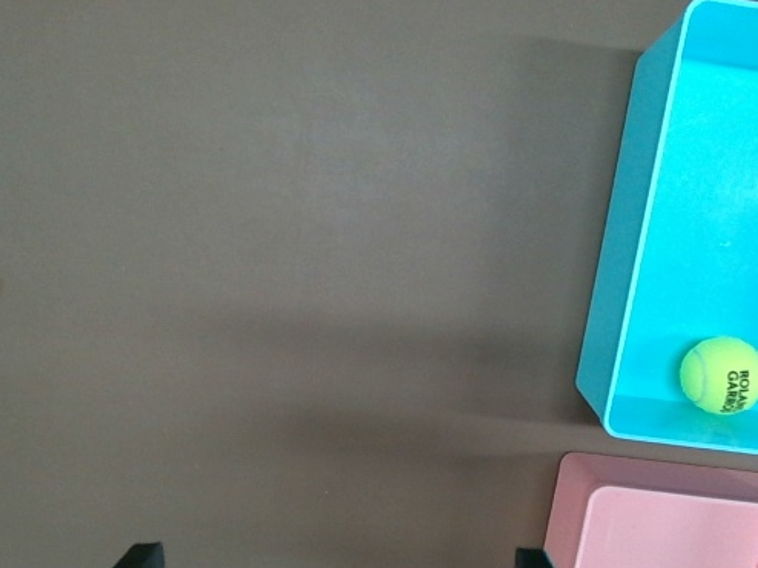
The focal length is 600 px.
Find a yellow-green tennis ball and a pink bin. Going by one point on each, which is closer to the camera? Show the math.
Yellow-green tennis ball: at (723, 373), depth: about 50.4 cm
Pink bin: at (715, 559), depth: about 59.9 cm
Depths: 50.4 < 59.9
Answer: yellow-green tennis ball
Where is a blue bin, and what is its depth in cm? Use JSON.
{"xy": [740, 221], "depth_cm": 53.3}
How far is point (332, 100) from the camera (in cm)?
50.9
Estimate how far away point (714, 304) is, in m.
0.549
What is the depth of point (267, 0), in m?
0.493
